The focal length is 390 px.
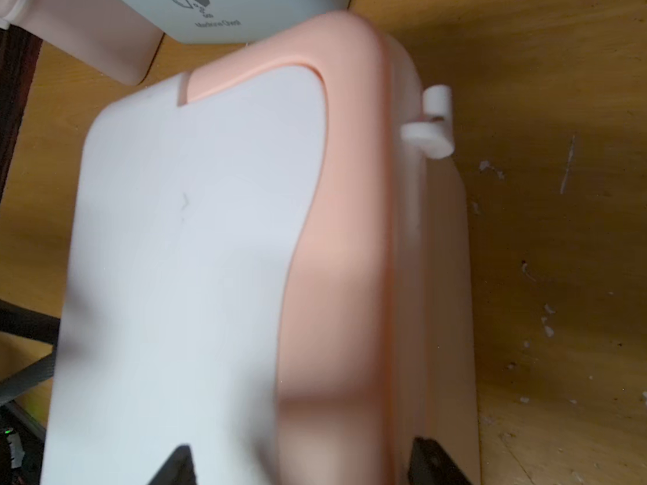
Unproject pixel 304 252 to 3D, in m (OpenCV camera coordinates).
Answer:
(-0.005, 0.002, 0.103)

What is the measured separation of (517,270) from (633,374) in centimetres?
6.5

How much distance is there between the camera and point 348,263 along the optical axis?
97 mm

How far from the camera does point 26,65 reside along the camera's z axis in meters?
0.621

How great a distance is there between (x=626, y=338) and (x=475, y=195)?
9.8 centimetres

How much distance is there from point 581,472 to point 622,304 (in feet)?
0.257

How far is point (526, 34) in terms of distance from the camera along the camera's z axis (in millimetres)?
242

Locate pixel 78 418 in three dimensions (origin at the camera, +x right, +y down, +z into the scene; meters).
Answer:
(-0.094, 0.063, 0.142)

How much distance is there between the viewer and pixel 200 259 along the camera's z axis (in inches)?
4.76

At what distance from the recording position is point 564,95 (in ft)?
0.745

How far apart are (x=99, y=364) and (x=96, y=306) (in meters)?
0.021

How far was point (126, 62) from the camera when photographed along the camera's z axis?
401 mm

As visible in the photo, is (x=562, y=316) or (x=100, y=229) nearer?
(x=100, y=229)

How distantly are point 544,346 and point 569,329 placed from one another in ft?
0.046

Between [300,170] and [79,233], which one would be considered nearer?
[300,170]

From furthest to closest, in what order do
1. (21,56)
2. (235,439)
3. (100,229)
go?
(21,56), (100,229), (235,439)

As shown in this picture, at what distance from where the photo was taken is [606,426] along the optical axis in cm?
19.5

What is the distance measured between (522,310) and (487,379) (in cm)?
4.0

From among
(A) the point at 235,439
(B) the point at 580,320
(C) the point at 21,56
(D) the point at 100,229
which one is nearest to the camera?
(A) the point at 235,439

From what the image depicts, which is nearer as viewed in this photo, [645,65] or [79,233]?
[79,233]

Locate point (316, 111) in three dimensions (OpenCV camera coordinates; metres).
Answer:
(-0.002, -0.034, 0.109)

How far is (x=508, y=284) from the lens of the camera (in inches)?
8.82

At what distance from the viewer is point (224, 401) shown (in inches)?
4.23
